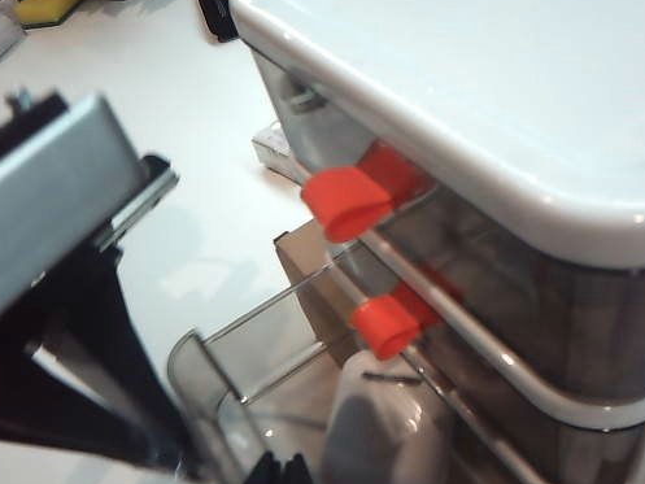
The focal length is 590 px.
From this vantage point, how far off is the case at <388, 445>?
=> ~20.0 cm
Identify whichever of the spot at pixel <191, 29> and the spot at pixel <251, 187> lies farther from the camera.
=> the spot at pixel <191, 29>
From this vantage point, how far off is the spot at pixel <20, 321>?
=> ~19.2 cm
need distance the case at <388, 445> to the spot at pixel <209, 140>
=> ~42.8 cm
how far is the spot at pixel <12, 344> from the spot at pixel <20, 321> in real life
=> ~1.0 cm
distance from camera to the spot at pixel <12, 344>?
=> ~18.4 cm
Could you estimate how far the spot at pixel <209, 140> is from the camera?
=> ~57.2 cm
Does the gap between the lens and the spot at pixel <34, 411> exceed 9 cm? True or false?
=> true
